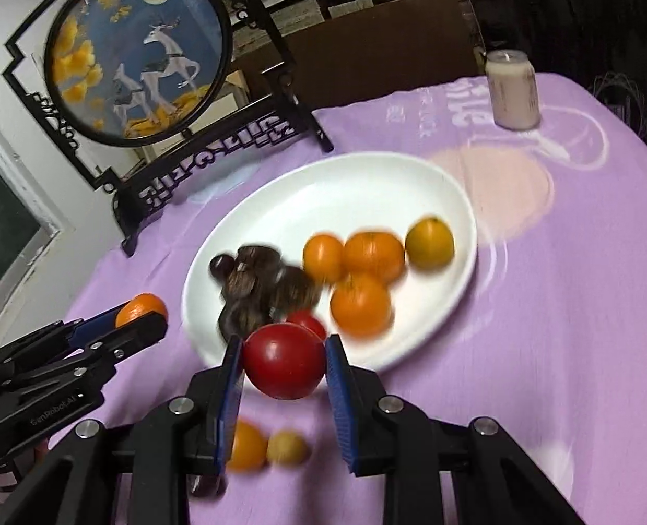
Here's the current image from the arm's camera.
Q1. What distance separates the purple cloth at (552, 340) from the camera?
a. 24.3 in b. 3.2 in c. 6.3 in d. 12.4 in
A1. c

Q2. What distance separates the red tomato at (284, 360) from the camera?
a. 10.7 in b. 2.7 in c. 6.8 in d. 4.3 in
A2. d

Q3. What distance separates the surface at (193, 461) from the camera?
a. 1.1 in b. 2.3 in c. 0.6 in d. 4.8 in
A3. b

